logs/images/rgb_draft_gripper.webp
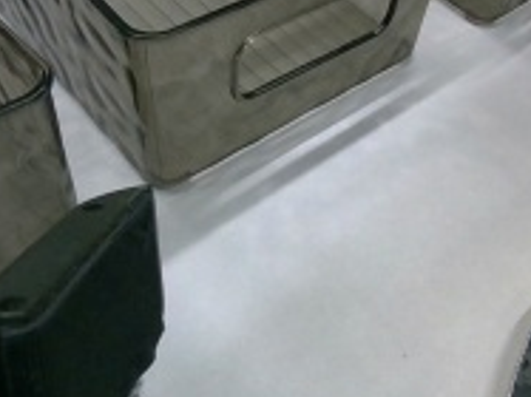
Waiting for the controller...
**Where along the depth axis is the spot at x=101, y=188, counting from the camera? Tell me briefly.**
I'd estimate 24.5 cm.

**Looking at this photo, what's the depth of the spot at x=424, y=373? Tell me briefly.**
That's 20.6 cm.

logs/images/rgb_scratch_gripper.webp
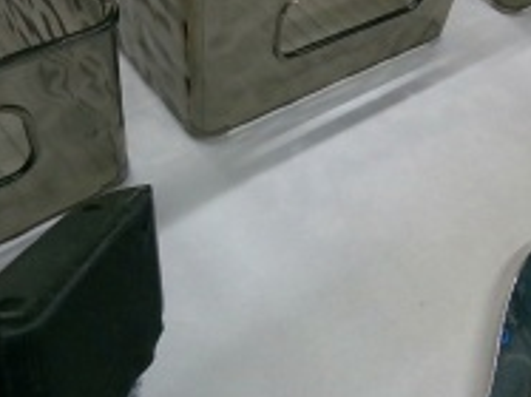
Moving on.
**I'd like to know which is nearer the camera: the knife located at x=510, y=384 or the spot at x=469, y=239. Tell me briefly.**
Going with the knife located at x=510, y=384.

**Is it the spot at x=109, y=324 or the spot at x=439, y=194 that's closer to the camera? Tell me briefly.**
Looks like the spot at x=109, y=324.

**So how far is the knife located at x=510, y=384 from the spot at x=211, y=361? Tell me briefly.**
9.8 cm or so.

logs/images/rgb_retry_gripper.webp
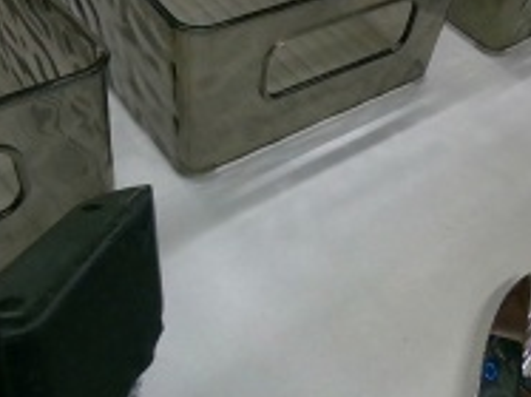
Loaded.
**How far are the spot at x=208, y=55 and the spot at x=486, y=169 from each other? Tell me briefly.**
~14.7 cm

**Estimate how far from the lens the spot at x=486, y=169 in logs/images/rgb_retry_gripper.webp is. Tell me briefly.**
It's 28.4 cm away.

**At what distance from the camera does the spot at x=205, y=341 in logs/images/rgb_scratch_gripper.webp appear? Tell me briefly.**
About 20.8 cm.

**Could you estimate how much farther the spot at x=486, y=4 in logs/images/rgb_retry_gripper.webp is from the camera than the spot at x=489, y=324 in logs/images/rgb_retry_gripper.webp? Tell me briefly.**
That's about 10.0 cm.

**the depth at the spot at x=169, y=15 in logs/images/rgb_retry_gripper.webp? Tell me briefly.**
Looks like 21.2 cm.

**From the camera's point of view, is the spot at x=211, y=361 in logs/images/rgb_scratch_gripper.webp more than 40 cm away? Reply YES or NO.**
NO.

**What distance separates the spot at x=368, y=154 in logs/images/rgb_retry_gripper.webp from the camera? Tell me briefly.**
Maybe 28.4 cm.

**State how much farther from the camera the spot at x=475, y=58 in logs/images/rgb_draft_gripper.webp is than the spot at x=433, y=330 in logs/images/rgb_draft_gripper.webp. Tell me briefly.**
Around 8.9 cm, I think.

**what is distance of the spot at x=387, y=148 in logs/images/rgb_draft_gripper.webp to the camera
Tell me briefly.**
Around 26.4 cm.

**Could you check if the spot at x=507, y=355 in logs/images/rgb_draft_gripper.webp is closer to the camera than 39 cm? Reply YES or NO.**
YES.

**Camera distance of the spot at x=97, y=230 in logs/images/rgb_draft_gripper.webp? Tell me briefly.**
It's roughly 8.4 cm from the lens.

